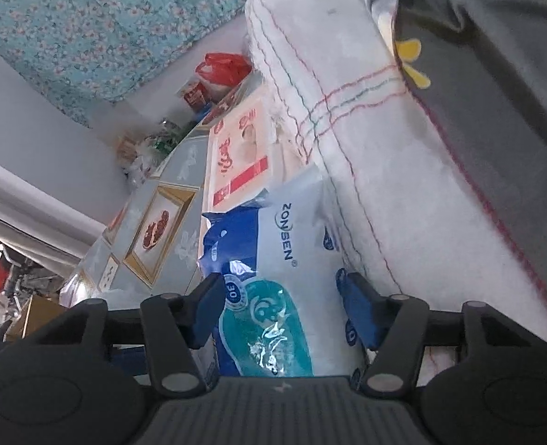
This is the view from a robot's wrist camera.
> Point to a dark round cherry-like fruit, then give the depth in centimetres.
There isn't a dark round cherry-like fruit in this view.
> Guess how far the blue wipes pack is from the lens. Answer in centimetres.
~15 cm.
